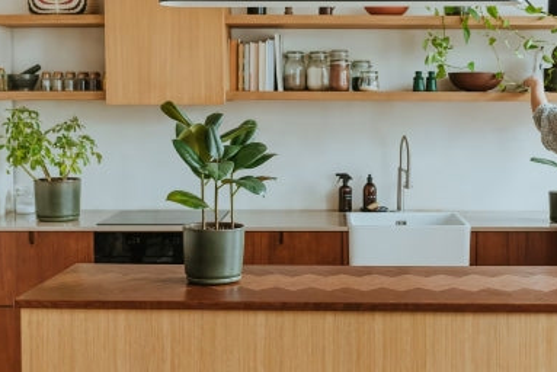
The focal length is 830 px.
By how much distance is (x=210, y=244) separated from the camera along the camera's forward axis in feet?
8.67

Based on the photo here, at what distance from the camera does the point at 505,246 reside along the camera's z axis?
3.97m

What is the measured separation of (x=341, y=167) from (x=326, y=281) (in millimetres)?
1874

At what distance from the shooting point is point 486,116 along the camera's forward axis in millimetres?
4496

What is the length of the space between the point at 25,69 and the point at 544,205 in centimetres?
296

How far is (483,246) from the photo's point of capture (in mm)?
3977

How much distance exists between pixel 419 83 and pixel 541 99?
0.66 metres

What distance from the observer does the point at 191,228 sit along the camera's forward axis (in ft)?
8.63

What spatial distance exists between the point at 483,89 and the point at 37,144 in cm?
229

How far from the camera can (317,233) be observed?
158 inches

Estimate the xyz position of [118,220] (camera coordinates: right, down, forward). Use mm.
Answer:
(-797, 169, 4204)

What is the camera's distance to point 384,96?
4.16 metres

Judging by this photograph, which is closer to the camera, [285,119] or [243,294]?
[243,294]

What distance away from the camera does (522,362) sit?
8.00ft

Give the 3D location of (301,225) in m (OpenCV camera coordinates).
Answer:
(0.11, 0.19, 4.02)

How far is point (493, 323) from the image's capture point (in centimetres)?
243

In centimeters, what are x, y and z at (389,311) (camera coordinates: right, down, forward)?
(33, 37, 246)

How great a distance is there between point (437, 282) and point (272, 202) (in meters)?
1.99

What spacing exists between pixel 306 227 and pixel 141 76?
114 centimetres

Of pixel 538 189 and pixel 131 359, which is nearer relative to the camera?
pixel 131 359

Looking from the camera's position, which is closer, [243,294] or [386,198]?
[243,294]
